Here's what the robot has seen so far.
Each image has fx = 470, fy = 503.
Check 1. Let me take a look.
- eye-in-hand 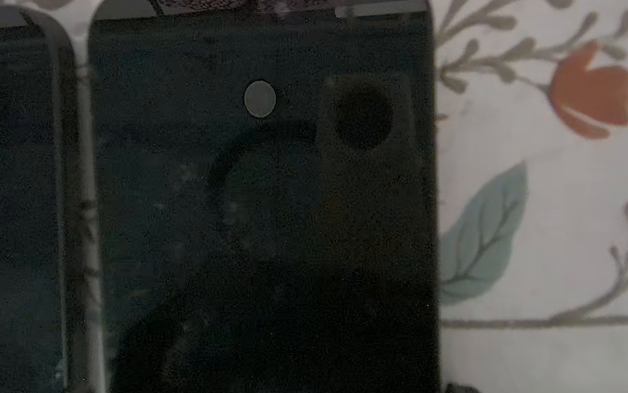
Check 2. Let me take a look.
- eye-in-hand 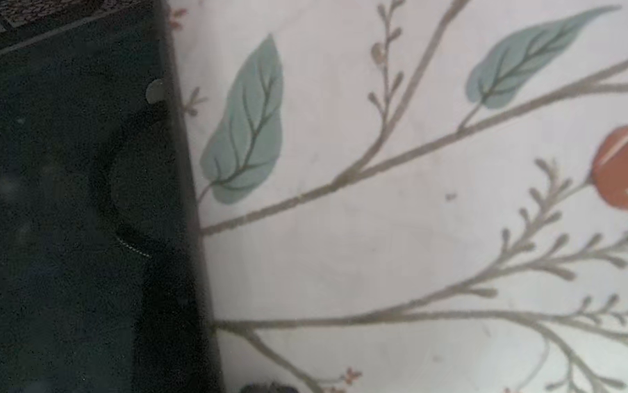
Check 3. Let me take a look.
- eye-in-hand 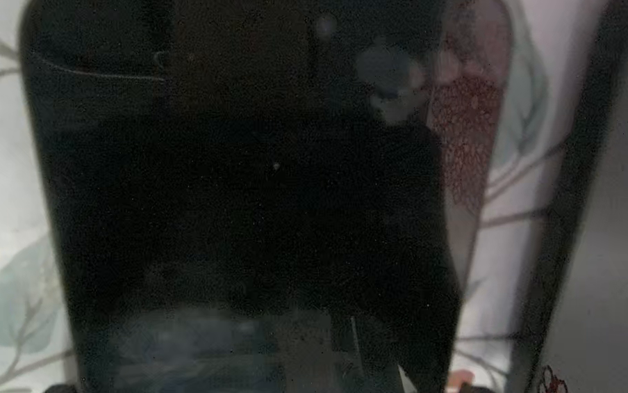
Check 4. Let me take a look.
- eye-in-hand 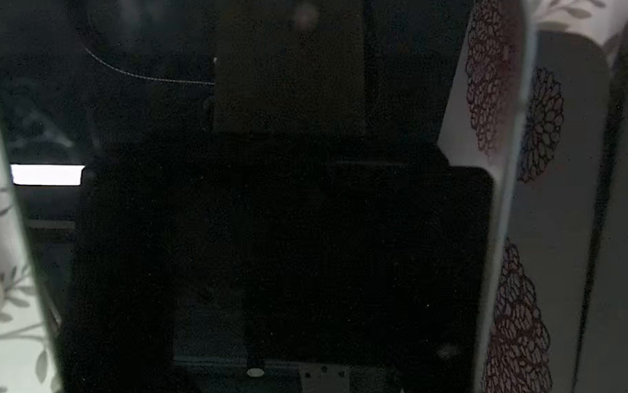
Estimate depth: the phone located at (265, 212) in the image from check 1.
Roughly 3.6 inches.
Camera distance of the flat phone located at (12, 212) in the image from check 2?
Approximately 3.2 inches.
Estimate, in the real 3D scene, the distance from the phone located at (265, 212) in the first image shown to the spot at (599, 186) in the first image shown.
approx 2.6 inches
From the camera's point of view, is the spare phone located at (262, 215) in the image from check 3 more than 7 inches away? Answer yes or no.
no
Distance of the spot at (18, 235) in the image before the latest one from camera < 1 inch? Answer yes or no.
no
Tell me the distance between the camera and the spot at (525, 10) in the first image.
Its depth is about 3.7 inches.
